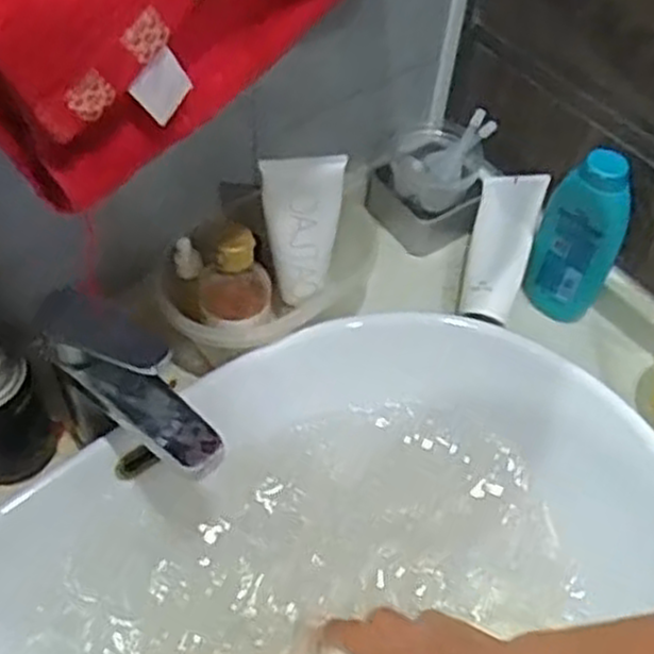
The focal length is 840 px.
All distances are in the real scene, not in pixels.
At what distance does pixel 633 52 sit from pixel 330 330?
298 millimetres

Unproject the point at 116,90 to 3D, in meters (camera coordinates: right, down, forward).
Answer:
(-0.094, -0.105, 0.367)

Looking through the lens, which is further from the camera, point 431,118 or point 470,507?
point 431,118

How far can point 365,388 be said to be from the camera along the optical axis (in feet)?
2.187

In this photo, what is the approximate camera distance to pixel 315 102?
28.70 inches

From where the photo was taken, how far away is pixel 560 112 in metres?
0.682

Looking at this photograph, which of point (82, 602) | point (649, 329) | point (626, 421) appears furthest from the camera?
point (649, 329)

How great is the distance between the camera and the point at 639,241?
0.699 meters

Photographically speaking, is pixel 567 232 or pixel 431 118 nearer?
pixel 567 232

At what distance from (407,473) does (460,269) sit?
21.1 centimetres

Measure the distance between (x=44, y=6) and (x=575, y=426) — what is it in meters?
0.479

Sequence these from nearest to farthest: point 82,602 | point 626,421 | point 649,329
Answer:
1. point 82,602
2. point 626,421
3. point 649,329

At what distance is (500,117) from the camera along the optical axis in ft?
2.410

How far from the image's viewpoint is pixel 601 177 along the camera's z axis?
62.1cm

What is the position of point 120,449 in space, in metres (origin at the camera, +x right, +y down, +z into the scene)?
(-0.145, 0.086, 0.588)

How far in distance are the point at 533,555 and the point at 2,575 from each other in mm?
374

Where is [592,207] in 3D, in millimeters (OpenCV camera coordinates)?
(202, -91, 640)

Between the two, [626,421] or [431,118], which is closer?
[626,421]

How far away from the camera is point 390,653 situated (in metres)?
0.554

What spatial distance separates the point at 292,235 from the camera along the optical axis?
2.067 feet

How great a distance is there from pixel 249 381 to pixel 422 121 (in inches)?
12.09

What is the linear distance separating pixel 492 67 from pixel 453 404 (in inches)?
11.51

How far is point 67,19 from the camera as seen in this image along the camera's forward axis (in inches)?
13.40
